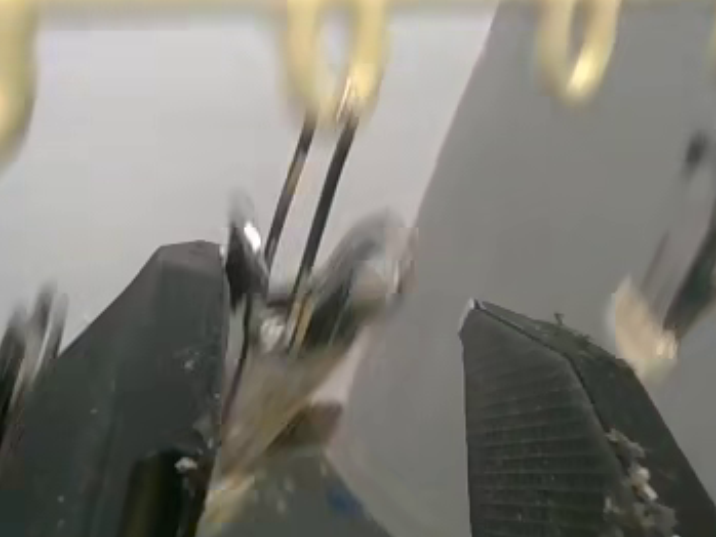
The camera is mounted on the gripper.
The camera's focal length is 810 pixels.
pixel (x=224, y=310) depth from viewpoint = 8.7 centimetres
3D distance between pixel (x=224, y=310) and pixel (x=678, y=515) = 4.7 centimetres
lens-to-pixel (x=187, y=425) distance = 7.0 centimetres
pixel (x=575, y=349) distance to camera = 8.7 centimetres
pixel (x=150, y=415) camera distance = 6.9 centimetres
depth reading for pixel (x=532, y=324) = 9.5 centimetres
